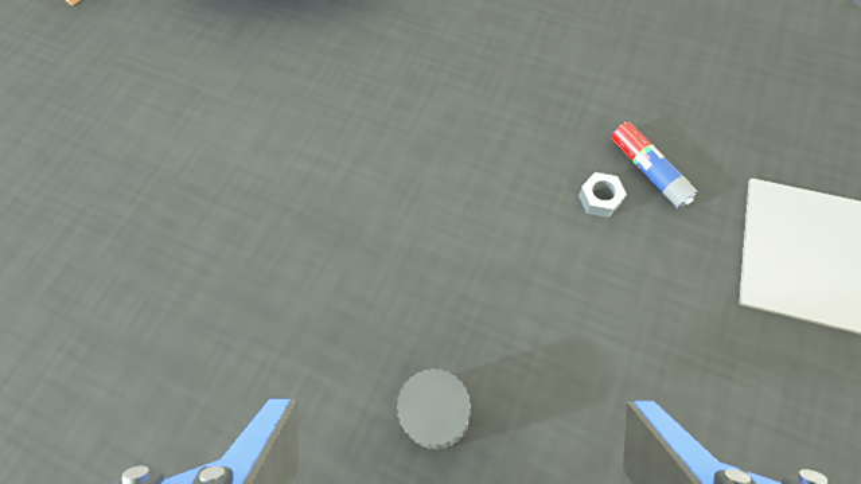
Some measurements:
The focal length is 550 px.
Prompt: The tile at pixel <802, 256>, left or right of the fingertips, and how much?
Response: About 5.7 inches to the right.

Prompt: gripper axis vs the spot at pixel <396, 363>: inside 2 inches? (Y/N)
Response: Y

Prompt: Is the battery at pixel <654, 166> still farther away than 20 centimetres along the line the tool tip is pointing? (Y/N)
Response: N

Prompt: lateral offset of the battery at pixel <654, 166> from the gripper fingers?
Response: 3.5 inches to the right.

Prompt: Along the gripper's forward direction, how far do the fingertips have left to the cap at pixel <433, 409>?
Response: Approx. 1.4 inches.

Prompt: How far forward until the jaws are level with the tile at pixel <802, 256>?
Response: The tile at pixel <802, 256>: 3.2 inches.

